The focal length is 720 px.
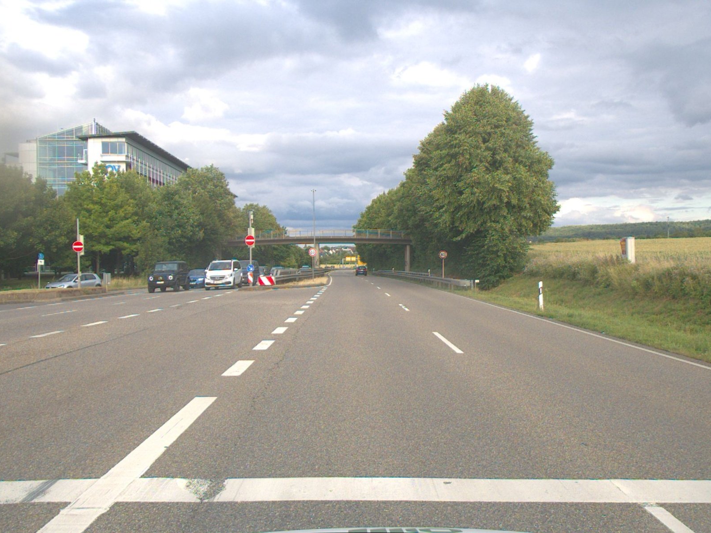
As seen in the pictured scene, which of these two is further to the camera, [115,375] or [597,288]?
[597,288]

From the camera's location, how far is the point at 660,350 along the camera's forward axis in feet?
43.2

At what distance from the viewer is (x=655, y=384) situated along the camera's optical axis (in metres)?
9.34

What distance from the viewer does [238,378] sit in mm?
9653

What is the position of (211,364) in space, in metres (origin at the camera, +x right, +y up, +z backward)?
(-2.22, -1.45, -11.12)

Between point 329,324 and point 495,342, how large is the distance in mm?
5185

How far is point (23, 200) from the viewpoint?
5648 centimetres

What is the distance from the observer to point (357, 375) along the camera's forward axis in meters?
9.84

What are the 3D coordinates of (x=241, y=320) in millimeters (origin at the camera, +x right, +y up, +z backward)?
(-3118, -1422, -19762)

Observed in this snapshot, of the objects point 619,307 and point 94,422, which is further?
point 619,307

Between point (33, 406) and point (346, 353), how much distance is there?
5.75 m

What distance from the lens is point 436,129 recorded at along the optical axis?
184ft

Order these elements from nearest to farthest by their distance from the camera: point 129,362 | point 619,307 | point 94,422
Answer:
point 94,422, point 129,362, point 619,307

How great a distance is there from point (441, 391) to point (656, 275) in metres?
18.6

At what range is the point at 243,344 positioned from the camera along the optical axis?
45.8ft

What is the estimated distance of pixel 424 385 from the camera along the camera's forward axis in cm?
916

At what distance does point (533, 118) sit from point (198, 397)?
156ft

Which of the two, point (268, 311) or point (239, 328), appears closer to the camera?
point (239, 328)

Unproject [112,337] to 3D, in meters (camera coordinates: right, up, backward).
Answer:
(-5.13, -1.43, -15.24)

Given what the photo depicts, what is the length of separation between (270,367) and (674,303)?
53.8 feet

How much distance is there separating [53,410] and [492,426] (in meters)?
4.56

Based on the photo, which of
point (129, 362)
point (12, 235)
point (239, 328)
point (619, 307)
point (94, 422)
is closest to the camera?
point (94, 422)

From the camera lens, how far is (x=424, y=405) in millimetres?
7859
